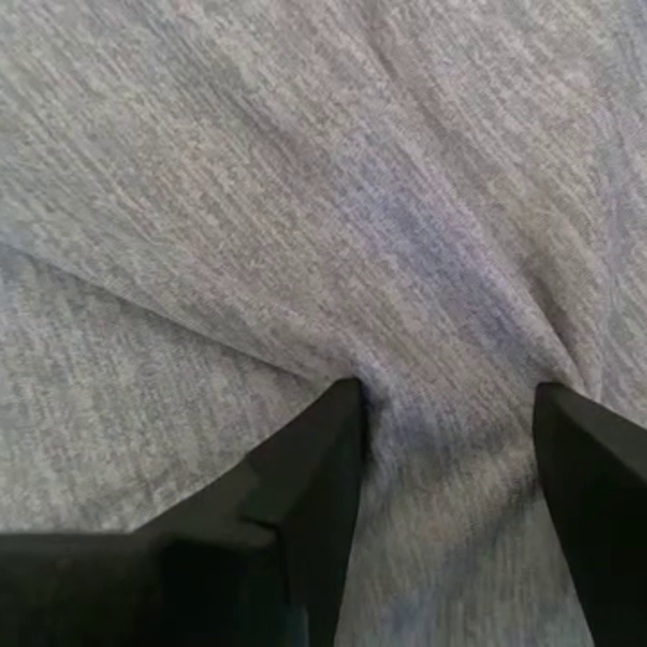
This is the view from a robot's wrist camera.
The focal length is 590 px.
Prompt: Compute the depth of the grey T-shirt at (450, 423) in camera coordinates. (Unit: m)
Response: 0.101 m

